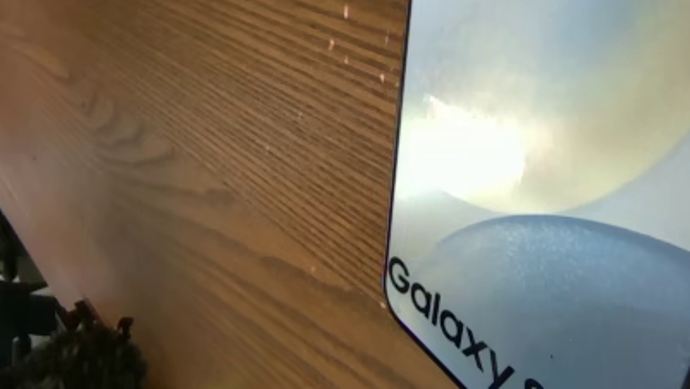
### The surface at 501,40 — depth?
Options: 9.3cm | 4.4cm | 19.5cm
9.3cm

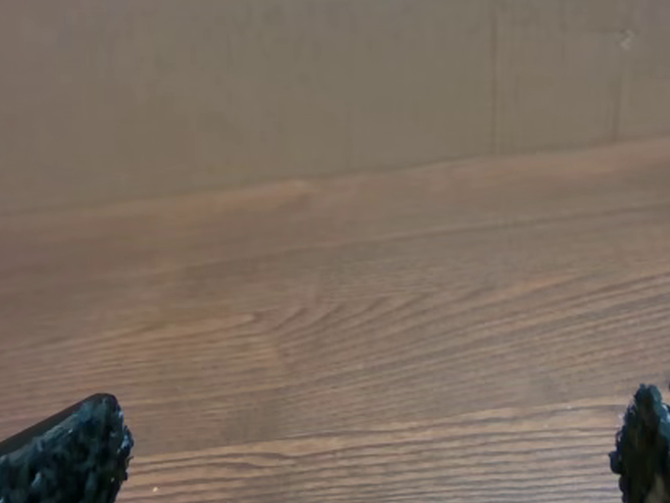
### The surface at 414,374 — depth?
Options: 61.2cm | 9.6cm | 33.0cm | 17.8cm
33.0cm

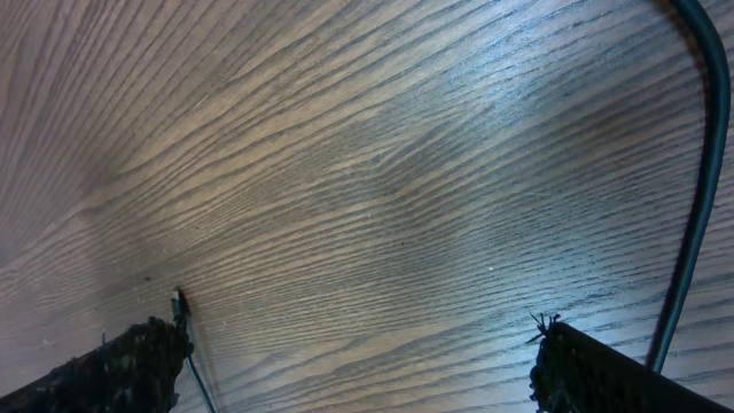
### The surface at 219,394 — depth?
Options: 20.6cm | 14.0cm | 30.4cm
30.4cm

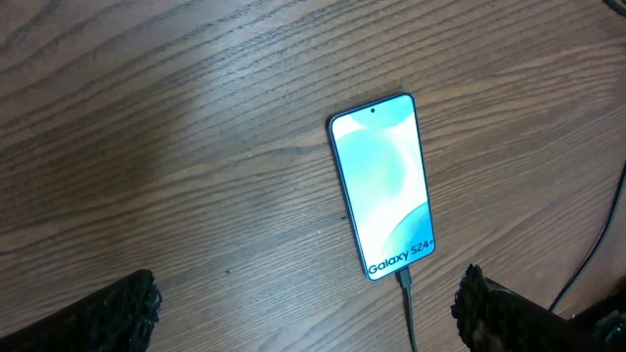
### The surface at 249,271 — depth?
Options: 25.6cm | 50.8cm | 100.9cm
25.6cm

